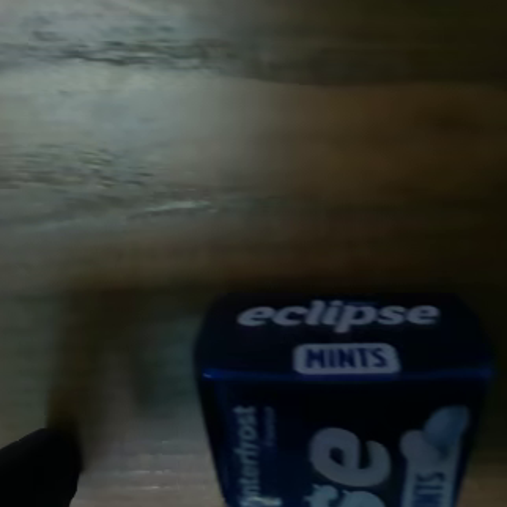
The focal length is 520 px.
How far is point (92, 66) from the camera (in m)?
0.07
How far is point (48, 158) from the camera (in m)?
0.07
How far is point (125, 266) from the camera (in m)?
0.08
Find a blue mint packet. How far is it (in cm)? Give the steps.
Position in the image: (344, 378)
Opposite edges: (207, 424), (474, 424)
Size in pixels = 474 − 207 = 267 px
Physical size ≈ 3.6 cm
Depth = focal length × physical size / size in pixels = 520 × 3.6 / 267 = 7.0 cm
